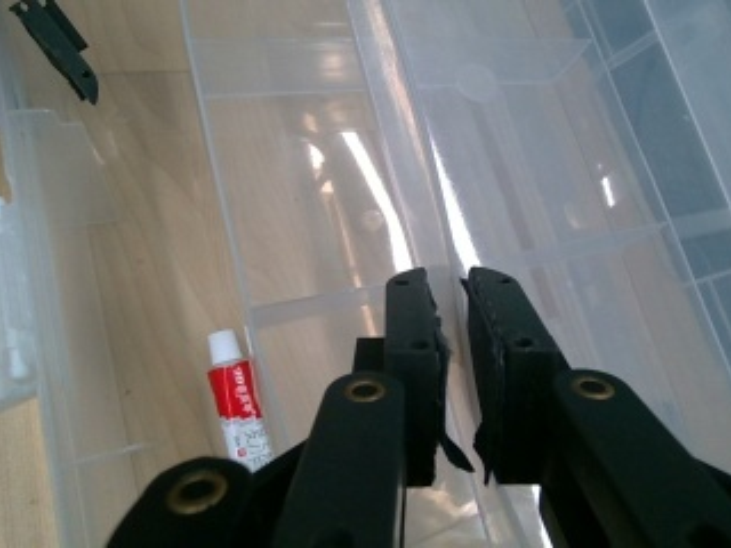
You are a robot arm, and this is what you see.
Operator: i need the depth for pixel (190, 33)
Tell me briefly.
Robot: Depth: 32.2 centimetres.
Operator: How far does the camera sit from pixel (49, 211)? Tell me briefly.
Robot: I'd say 19.8 centimetres.
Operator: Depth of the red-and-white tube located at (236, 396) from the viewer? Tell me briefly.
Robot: Roughly 24.8 centimetres.
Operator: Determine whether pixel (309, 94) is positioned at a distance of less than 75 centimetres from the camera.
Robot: Yes
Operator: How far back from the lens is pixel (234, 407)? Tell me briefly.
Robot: 24.7 centimetres from the camera.
